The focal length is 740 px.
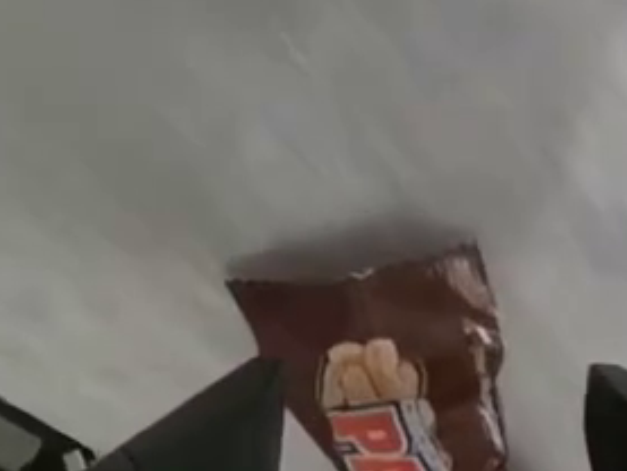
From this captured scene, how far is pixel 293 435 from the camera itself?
164mm

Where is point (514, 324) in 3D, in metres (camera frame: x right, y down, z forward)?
(0.037, 0.017, 0.134)

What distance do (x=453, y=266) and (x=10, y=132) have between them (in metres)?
0.071

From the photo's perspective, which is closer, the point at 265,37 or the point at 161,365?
the point at 265,37

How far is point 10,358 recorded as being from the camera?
156 millimetres

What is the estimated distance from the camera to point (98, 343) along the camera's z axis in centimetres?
14.9

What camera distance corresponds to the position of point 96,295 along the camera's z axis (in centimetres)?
13.9

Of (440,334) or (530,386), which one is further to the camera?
(530,386)

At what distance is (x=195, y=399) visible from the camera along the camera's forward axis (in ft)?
0.292

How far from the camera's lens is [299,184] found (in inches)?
4.59

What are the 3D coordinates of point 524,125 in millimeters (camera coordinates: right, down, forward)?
(30, -16, 105)

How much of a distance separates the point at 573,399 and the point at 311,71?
3.54 inches

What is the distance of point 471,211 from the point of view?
117 millimetres

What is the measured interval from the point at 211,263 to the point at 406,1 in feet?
0.191

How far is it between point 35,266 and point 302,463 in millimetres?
77

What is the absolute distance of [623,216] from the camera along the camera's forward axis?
4.50 inches

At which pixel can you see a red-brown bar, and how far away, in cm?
(415, 426), 12.5 cm

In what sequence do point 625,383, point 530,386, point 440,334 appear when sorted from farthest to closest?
point 530,386, point 440,334, point 625,383
